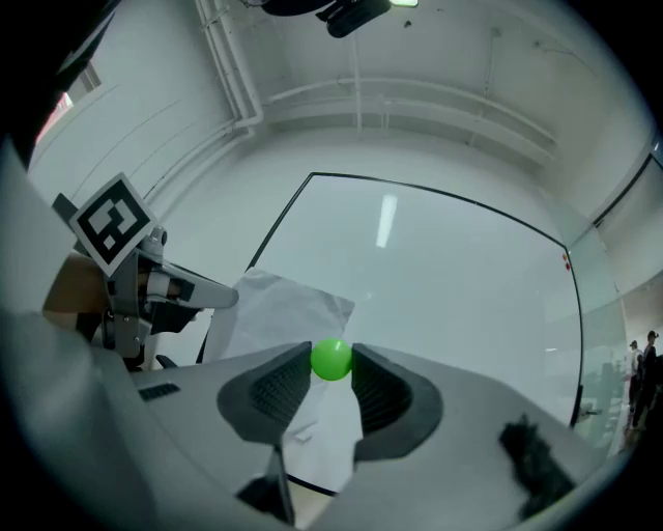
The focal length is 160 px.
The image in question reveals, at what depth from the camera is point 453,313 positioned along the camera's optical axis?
286 mm

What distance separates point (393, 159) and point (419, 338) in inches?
55.76

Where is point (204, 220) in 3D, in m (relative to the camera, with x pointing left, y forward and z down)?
(1.117, 1.107, -0.389)

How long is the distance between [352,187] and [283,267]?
13.97 inches

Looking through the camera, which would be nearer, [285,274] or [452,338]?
[452,338]

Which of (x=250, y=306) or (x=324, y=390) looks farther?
(x=324, y=390)

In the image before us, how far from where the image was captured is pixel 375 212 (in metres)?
0.438

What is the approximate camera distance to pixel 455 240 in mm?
364

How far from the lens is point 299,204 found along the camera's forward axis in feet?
1.635

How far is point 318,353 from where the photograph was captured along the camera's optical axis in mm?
97

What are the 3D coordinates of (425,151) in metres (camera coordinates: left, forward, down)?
(-0.894, 1.194, -1.101)

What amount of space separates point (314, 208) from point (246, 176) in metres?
1.390

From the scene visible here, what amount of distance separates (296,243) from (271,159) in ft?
5.257

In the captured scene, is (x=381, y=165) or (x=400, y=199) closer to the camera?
(x=400, y=199)

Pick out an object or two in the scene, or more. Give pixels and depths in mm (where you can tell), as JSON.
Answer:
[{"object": "magnet", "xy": [332, 360], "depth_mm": 95}, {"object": "paper", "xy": [285, 316]}]

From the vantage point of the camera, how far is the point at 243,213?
1.042 meters

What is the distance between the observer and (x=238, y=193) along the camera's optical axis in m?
1.201

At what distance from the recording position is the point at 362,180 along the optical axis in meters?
0.516
